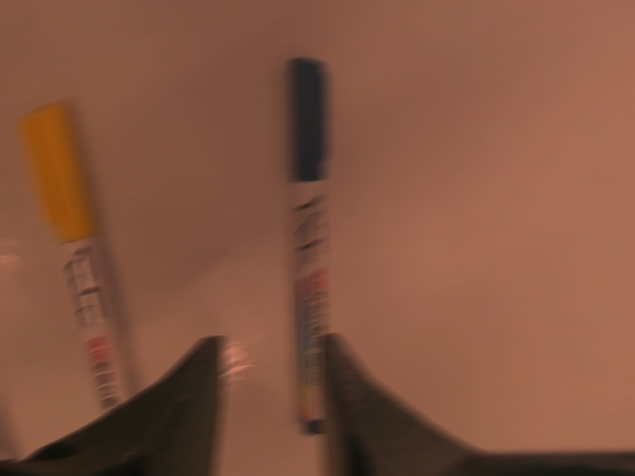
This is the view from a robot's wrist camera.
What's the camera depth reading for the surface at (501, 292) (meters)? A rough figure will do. 0.24 metres
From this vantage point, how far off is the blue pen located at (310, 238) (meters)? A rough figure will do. 0.20 metres
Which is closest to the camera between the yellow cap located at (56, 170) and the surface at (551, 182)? the yellow cap located at (56, 170)
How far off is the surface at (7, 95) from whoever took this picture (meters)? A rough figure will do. 0.16 metres
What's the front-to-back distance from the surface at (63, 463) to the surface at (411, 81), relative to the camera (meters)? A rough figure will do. 0.14 metres
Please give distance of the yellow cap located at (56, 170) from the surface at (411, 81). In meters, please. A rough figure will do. 0.13 metres
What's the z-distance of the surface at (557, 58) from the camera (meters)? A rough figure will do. 0.23 metres
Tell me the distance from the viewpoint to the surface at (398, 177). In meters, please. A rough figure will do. 0.21 metres
